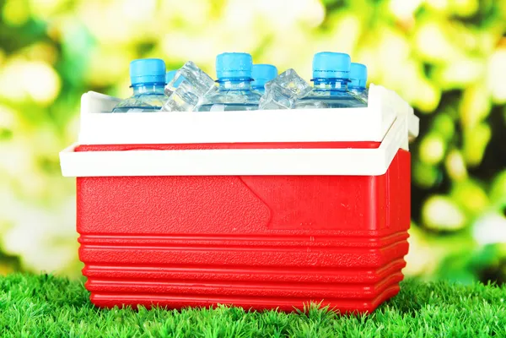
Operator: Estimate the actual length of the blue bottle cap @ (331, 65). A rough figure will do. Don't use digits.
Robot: three centimetres
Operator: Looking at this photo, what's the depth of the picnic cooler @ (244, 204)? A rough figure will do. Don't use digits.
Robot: eighty-two centimetres
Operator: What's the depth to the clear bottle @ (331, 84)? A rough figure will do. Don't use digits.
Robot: eighty-six centimetres
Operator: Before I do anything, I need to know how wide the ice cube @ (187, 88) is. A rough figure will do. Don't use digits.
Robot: three centimetres
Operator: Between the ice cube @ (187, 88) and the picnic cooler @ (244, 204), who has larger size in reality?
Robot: the picnic cooler
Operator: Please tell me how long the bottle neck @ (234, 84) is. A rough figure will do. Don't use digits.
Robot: three centimetres
